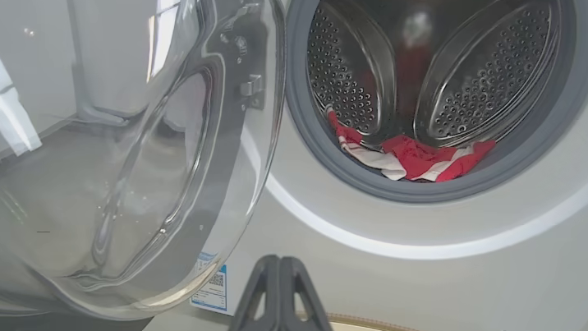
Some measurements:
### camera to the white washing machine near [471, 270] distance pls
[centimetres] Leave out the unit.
48.9

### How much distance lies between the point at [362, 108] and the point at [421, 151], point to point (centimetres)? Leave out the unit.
17.6

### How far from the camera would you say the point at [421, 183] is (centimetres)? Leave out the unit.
48.3

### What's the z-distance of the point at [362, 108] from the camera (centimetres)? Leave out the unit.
67.5

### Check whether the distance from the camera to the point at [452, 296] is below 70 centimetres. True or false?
true

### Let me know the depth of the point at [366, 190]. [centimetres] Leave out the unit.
49.5

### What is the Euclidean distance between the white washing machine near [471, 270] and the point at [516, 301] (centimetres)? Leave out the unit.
7.3

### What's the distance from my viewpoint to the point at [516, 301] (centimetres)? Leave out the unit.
49.6

